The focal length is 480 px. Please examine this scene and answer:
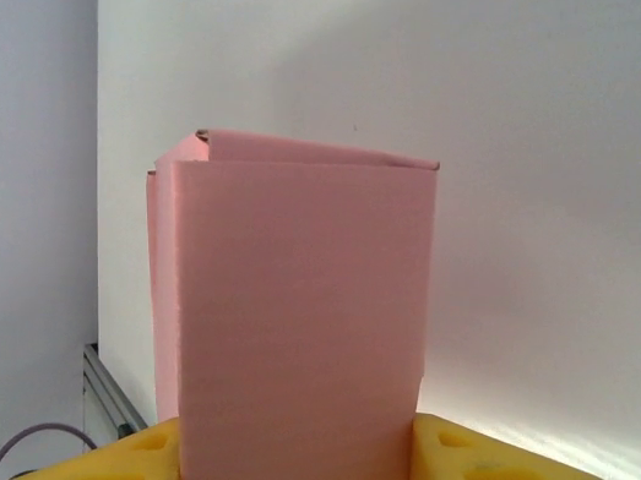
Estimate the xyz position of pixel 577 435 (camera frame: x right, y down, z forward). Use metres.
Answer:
(0.081, 0.062, 0.152)

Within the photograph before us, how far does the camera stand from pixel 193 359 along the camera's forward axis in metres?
0.066

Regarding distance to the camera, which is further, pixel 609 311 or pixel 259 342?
pixel 609 311

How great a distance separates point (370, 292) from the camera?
7.5cm

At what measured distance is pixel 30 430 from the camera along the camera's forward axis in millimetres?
686

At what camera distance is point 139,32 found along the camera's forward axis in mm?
455

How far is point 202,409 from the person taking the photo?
0.221 ft

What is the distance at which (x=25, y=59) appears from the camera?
0.585 meters

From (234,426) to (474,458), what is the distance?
0.123 feet

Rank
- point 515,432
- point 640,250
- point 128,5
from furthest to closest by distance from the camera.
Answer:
1. point 128,5
2. point 515,432
3. point 640,250

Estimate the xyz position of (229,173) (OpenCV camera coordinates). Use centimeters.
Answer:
(-1.2, -0.9, 6.4)

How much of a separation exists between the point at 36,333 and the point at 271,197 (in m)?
0.736

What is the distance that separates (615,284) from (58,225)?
2.238 feet

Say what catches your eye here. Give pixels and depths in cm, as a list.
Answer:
- box (299,318): 7.1 cm

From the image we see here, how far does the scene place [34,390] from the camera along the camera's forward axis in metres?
0.680

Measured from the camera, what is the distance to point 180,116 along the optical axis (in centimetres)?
38.6

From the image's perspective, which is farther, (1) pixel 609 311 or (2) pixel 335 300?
(1) pixel 609 311

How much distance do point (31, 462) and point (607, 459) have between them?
80.4 centimetres
